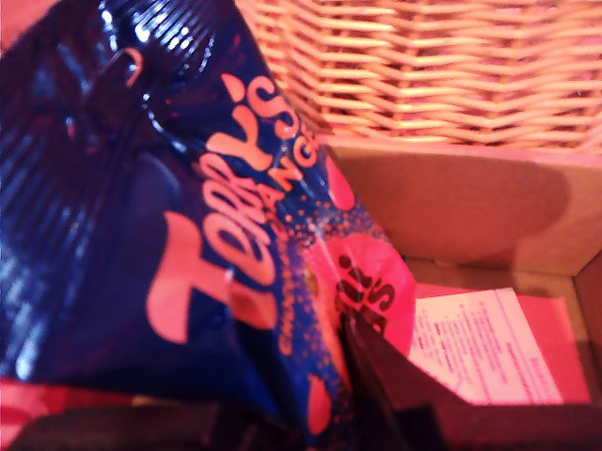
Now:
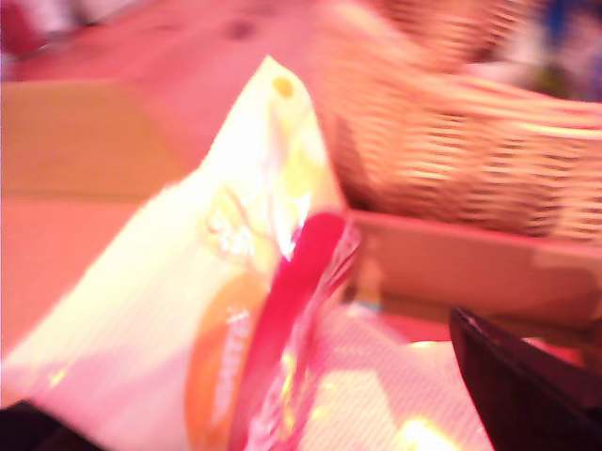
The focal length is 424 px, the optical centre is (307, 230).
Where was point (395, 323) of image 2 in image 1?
hidden
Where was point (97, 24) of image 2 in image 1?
out of view
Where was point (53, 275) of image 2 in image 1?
out of view
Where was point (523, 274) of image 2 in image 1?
[514, 195]
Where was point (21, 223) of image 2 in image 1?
out of view
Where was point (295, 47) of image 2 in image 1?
out of view
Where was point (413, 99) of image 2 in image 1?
out of view
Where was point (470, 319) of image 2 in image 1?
on the gripper
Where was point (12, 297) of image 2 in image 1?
out of view
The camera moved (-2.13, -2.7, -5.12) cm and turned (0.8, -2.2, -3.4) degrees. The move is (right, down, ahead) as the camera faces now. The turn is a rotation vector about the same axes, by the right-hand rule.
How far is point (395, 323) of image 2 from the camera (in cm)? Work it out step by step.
In image 1: hidden, so can't triangulate
Estimated depth ≈ 23.2 cm
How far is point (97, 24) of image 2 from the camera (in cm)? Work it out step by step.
In image 1: out of view, so can't triangulate
Estimated depth ≈ 42.9 cm
